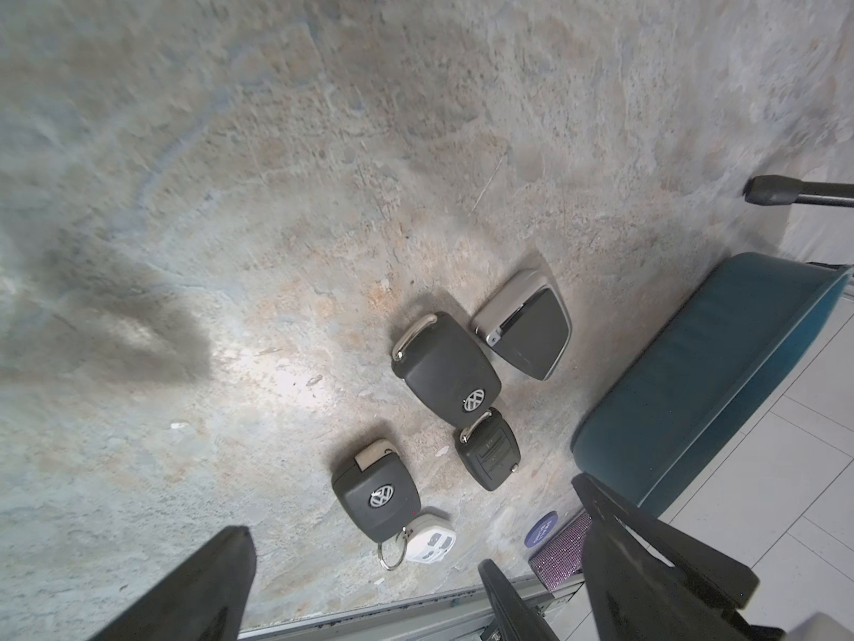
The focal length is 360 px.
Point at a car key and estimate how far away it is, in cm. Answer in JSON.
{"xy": [439, 361], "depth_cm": 14.3}
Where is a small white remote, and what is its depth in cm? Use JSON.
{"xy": [432, 535], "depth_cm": 22.5}
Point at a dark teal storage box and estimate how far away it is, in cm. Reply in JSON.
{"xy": [741, 332], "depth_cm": 25.5}
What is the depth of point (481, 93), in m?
0.114
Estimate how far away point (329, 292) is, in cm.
11.9
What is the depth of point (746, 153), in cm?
22.7
